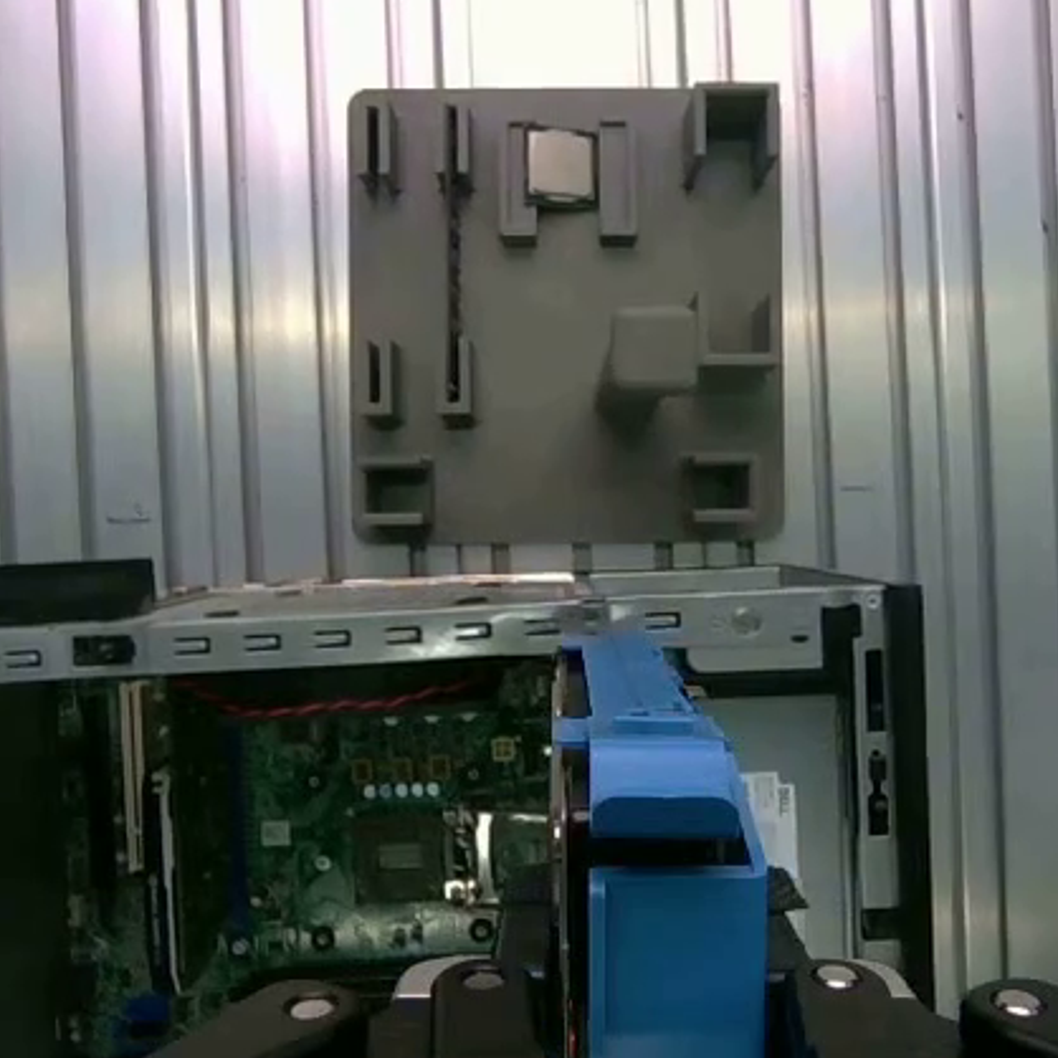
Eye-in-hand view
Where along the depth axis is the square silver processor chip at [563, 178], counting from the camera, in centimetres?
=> 47.4 centimetres
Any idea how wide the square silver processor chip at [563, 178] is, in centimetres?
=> 3.2 centimetres
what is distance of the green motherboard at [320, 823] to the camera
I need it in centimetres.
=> 47.0 centimetres
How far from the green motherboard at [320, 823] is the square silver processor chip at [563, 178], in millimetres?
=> 325 millimetres
